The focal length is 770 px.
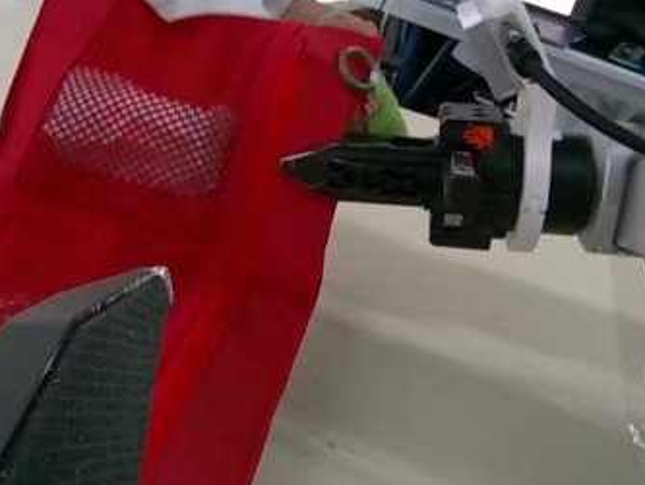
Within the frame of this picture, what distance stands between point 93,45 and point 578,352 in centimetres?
29.9

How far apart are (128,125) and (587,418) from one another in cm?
26.1

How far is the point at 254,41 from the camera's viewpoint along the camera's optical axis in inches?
14.64

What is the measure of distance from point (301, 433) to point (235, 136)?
13.9 cm

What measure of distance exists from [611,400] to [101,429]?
0.352 meters

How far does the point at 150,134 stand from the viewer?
1.184 feet

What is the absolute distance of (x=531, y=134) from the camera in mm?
319

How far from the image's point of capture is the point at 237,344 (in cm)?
33.0

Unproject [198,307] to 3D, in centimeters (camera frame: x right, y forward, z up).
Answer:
(-5.3, 33.3, -2.8)

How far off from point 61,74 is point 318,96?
12.5 cm

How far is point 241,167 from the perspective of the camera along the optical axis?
1.172 ft

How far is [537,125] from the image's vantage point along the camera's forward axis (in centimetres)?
31.9

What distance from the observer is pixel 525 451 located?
0.336 m

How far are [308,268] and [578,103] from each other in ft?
0.463

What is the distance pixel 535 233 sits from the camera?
0.326 meters

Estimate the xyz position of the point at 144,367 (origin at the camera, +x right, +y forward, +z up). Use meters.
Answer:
(-0.021, 0.094, -0.015)

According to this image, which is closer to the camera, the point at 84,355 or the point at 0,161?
the point at 84,355

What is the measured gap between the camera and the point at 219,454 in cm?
28.3

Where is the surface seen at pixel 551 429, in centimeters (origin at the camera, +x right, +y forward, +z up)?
(10.7, 35.2, -8.7)

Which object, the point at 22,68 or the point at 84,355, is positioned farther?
the point at 22,68
